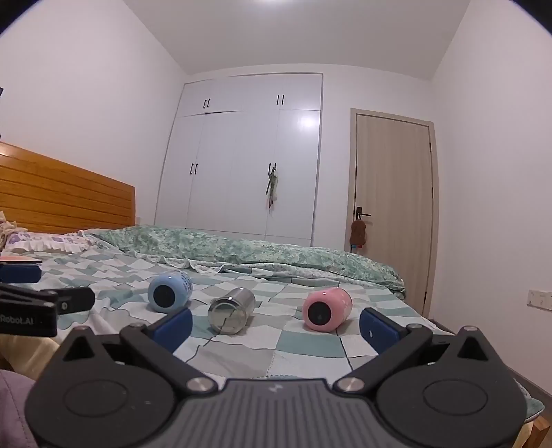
[INFO] the spot at pixel (291,170) camera depth: 2.35 metres
[INFO] the spot at pixel (91,241) camera depth: 1.18 metres
[INFO] the spot at pixel (496,214) camera depth: 1.21 metres
[INFO] the spot at pixel (458,114) camera depth: 1.60 metres
[INFO] the spot at pixel (92,190) camera depth: 1.58 metres
[INFO] the spot at pixel (280,111) camera depth: 2.38 metres
